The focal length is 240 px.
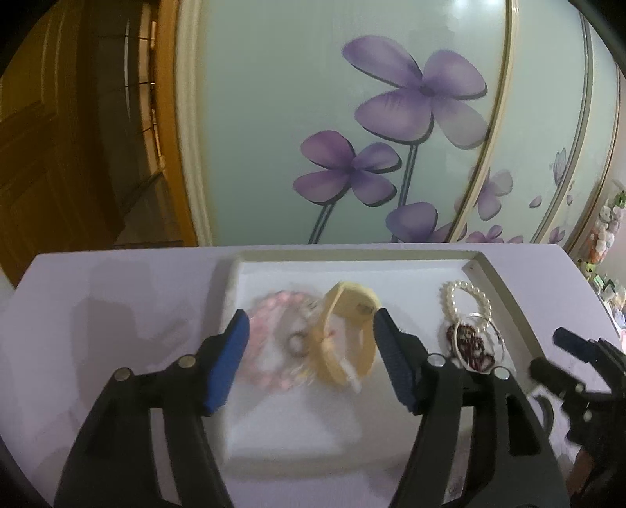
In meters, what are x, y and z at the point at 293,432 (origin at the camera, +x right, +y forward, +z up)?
(-0.012, 0.129, -0.119)

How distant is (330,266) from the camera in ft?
0.790

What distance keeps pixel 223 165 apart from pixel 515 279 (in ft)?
2.039

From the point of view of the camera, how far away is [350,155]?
0.537 m

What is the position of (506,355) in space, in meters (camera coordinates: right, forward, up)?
(0.205, 0.174, -0.105)

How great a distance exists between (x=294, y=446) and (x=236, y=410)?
0.046 metres

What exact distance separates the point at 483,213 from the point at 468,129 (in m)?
0.406

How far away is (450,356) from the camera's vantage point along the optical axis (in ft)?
0.576

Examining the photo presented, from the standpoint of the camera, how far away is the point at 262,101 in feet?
1.386

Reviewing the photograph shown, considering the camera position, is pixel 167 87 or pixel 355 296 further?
pixel 167 87

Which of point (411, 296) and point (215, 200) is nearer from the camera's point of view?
point (411, 296)

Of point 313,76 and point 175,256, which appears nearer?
point 175,256

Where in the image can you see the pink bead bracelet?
[274, 340]

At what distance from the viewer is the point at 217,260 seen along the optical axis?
0.244 metres

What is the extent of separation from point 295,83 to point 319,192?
27.8 centimetres

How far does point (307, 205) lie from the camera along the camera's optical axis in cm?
61.9

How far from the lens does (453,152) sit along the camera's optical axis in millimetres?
548

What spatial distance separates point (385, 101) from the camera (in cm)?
44.9
